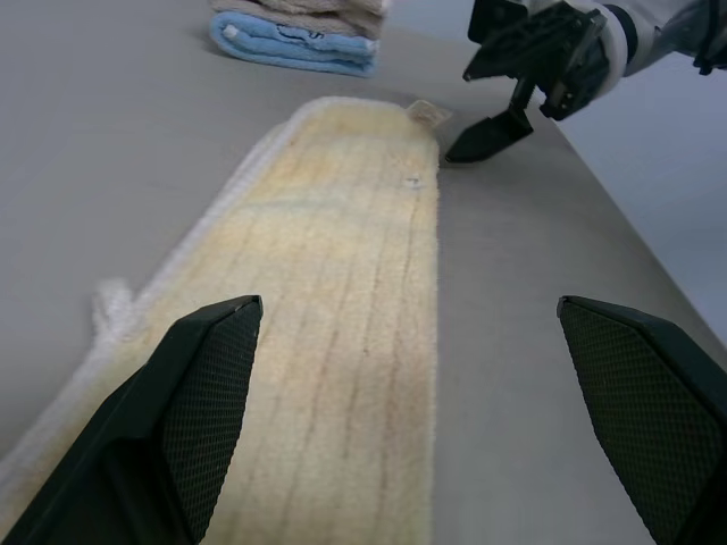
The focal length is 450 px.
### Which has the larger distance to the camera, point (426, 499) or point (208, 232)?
Point (208, 232).

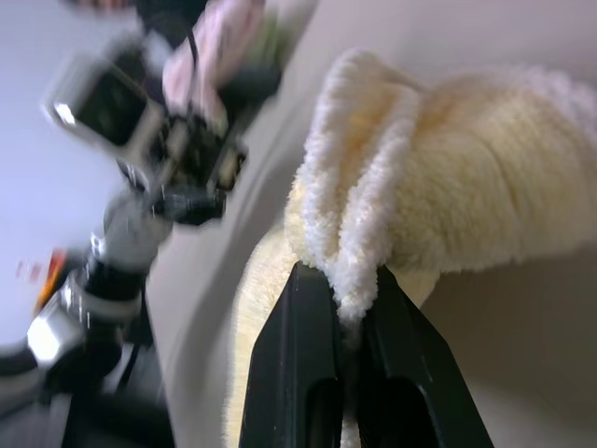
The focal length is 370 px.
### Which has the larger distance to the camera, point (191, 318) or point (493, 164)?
Point (191, 318).

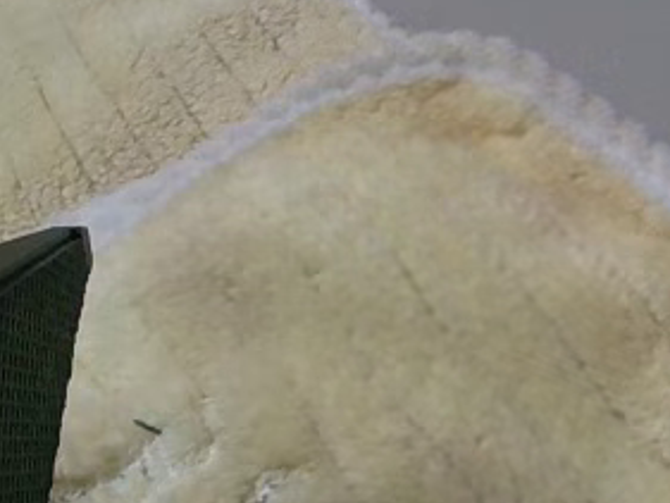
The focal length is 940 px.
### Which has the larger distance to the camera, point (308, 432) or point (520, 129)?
Point (520, 129).

